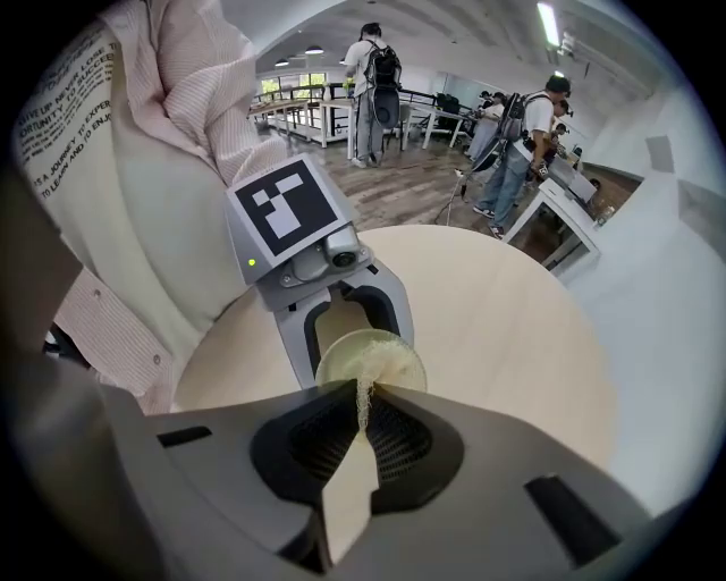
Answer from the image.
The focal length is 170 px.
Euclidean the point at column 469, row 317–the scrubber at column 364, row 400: 25.3 cm
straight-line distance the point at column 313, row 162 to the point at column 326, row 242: 7.0 cm
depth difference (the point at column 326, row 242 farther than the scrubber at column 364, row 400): 3.5 cm
